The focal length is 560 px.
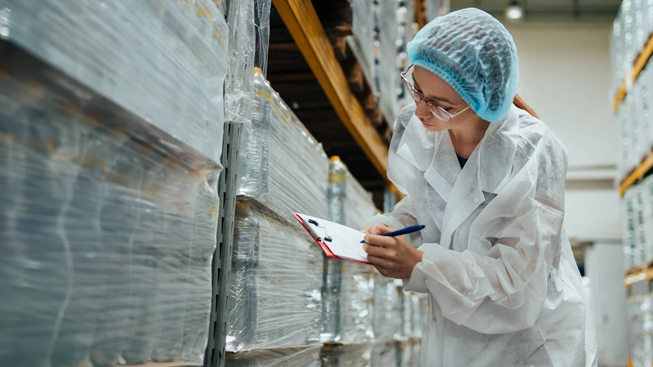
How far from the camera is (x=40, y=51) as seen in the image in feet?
2.40

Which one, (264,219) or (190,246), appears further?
(264,219)

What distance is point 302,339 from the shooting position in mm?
2314

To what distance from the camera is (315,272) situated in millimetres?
2582

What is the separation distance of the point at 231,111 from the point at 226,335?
66 cm

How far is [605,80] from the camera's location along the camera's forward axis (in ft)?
38.7

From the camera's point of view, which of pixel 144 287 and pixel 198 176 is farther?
pixel 198 176

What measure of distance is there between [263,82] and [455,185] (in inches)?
28.0

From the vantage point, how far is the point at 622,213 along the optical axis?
8.57m

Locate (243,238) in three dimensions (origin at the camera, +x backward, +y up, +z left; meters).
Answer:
(-1.82, -0.18, 0.27)

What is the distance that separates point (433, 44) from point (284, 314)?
110cm

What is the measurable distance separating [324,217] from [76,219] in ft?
6.61

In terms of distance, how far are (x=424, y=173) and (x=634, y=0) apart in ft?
22.6

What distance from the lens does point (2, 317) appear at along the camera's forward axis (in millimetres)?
724

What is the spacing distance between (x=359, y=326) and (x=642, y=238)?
16.8ft

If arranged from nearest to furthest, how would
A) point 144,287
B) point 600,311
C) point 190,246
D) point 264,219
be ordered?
point 144,287
point 190,246
point 264,219
point 600,311

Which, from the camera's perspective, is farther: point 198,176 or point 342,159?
point 342,159

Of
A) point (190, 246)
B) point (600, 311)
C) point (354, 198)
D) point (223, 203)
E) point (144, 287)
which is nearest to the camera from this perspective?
point (144, 287)

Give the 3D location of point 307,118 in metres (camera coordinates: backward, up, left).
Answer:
(-3.77, 0.44, 0.13)

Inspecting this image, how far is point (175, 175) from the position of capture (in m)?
1.21

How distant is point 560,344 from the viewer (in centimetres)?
165

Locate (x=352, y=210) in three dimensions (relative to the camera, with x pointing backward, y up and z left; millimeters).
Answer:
(-3387, -161, -159)

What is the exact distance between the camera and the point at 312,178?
2.57m
